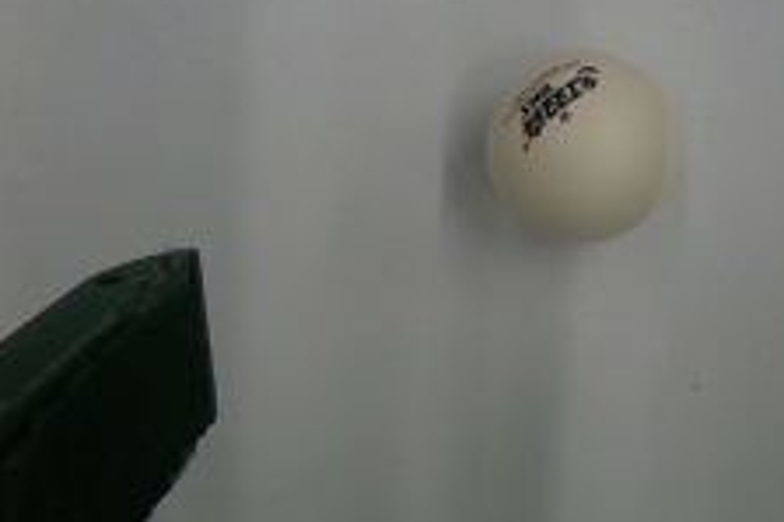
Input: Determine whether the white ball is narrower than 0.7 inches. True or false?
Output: false
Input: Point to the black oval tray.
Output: no black oval tray in view
